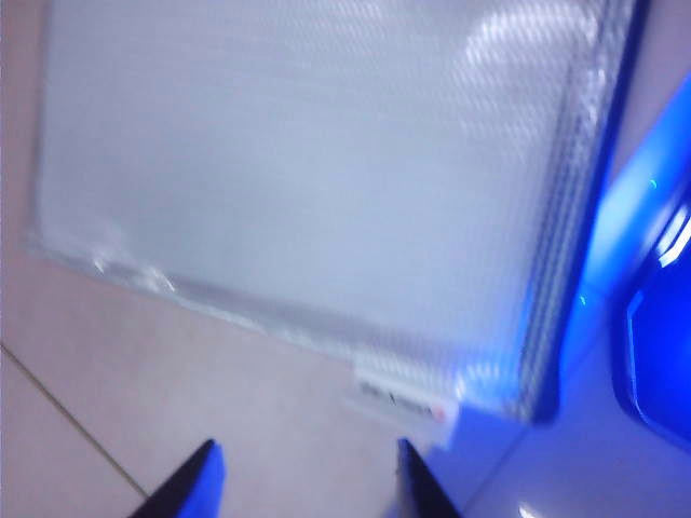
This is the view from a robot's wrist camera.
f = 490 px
Operator: From pixel <133, 81>, how far is pixel <279, 362>?
A. 13.3 cm
B. 3.1 cm
C. 1.5 cm
D. 6.4 cm
Robot: A.
Operator: checking depth order, pixel <584, 165> or pixel <133, 81> nearer the camera?
A. pixel <584, 165>
B. pixel <133, 81>
Robot: A.
Operator: depth check: pixel <179, 213> vs pixel <442, 397>, which is farther
A. pixel <179, 213>
B. pixel <442, 397>
Robot: A.
Operator: Say how far pixel <495, 403> is from pixel <584, 165>.
A. 8.1 cm
B. 32.9 cm
C. 66.2 cm
D. 16.3 cm
Robot: A.
Operator: Am I right that pixel <279, 362> is closer to the camera than pixel <495, 403>, or not?
A. No
B. Yes
Robot: A.
